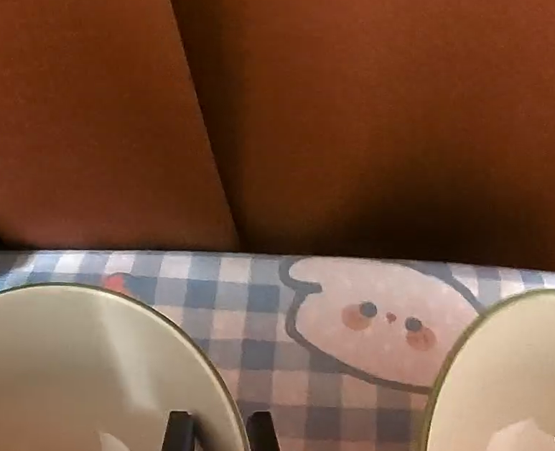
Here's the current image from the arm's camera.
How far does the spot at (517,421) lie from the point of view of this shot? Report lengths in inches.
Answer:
approx. 5 inches
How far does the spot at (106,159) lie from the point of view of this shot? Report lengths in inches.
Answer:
approx. 7 inches
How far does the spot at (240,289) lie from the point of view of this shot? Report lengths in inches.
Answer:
approx. 8 inches
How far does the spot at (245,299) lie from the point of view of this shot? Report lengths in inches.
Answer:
approx. 8 inches
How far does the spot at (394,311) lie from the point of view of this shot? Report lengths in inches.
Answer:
approx. 8 inches
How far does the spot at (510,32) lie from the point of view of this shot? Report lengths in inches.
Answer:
approx. 5 inches
